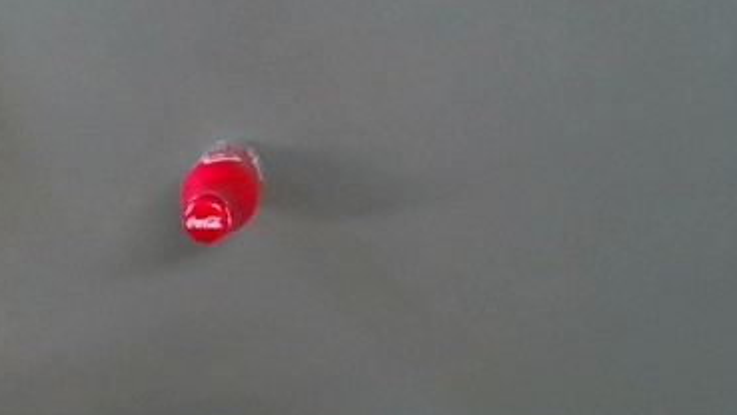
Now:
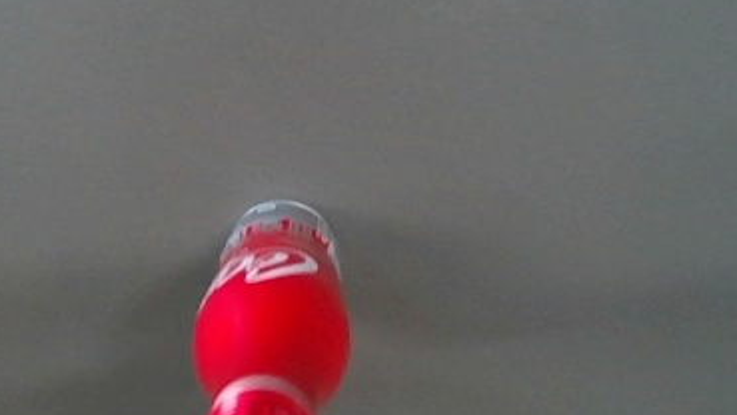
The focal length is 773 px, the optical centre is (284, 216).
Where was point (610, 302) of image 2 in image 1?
[419, 190]
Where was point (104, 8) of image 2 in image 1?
[121, 38]
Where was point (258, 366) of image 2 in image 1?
[202, 195]
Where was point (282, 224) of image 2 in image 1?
[223, 148]
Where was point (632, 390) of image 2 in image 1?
[439, 242]
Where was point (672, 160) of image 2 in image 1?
[446, 106]
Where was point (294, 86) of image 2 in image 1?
[229, 75]
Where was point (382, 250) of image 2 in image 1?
[285, 166]
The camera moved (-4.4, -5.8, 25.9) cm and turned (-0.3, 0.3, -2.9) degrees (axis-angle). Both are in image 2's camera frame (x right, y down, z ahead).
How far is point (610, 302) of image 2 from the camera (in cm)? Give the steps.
Same point in image 1: (419, 190)
Lens distortion: small
With the camera's turn undone = (419, 190) rotated by (0.3, -0.3, 2.9) degrees = (416, 193)
Parallax in x = 416 - 610 = -194 px
Pixels from centre = 416 - 284 = 132 px
Depth = (focal length * move right - pixels from centre * move ahead) / parallax = (773 * (-4.4) - 132 * 25.9) / (-194) = (-3401.2 - 3418.8) / (-194) = -6820 / (-194) = 35.2 cm
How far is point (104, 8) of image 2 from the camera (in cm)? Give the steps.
Same point in image 1: (121, 38)
Lens distortion: small
With the camera's turn undone = (121, 38) rotated by (0.3, -0.3, 2.9) degrees = (126, 25)
Parallax in x = 126 - 104 = 22 px
Pixels from centre = 126 - 284 = -158 px
Depth = (focal length * move right - pixels from centre * move ahead) / parallax = (773 * (-4.4) - (-158) * 25.9) / 22 = (-3401.2 - (-4092.2)) / 22 = 691 / 22 = 31.4 cm
